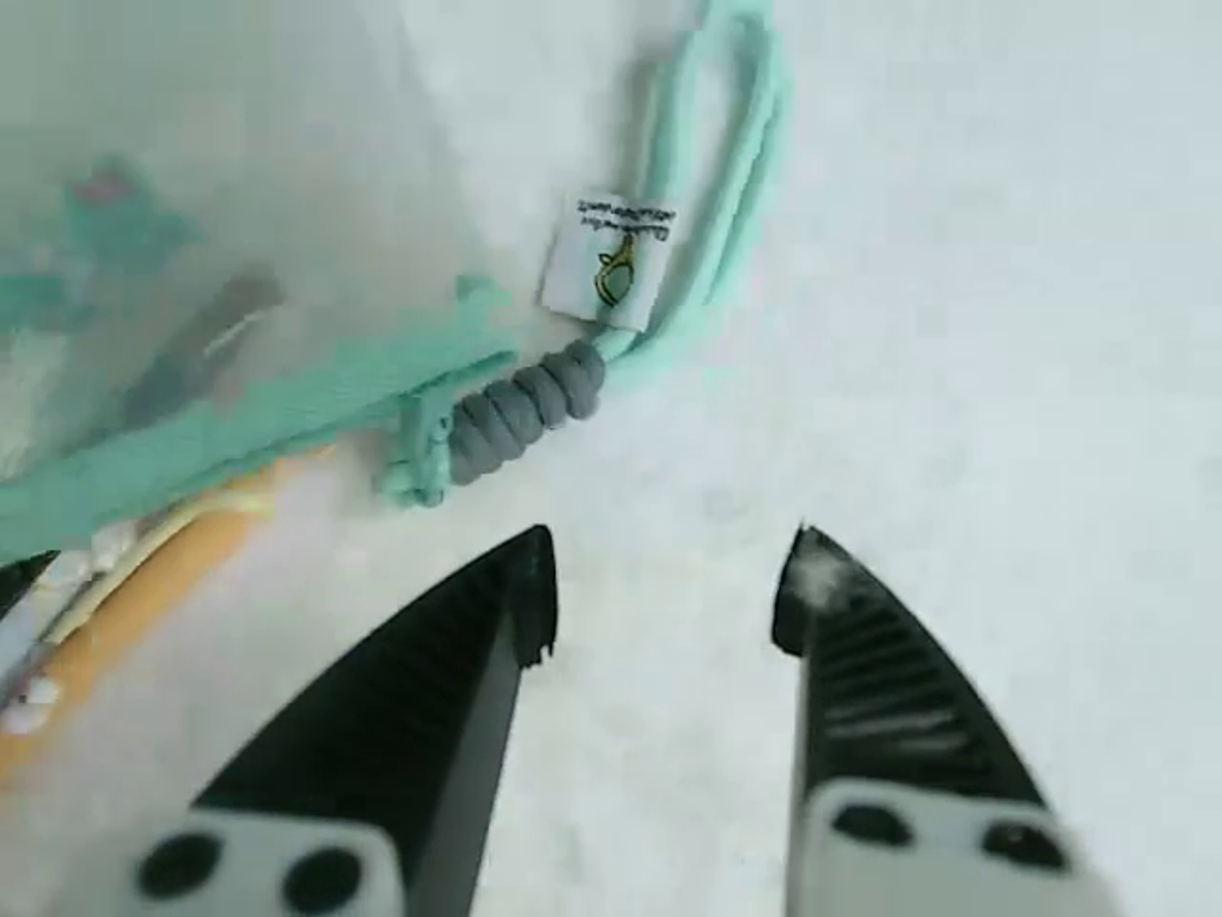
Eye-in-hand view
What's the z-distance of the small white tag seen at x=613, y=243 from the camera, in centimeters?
Maybe 21.1 centimeters.

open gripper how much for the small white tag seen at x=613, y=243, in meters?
About 0.027 meters across.

